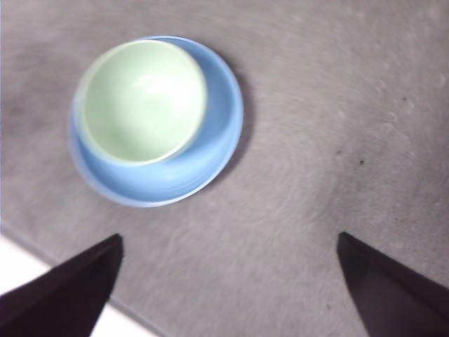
For the green bowl near <141, 96> to reach the blue plate near <151, 185>, which vertical direction in the image does it need to move?
Options: down | up
down
Seen in this image, does the green bowl near <141, 96> lie left or right of the gripper?
Options: left | right
left
As pictured, is the blue plate near <151, 185> to the left or the right of the gripper fingers?
Options: left | right
left
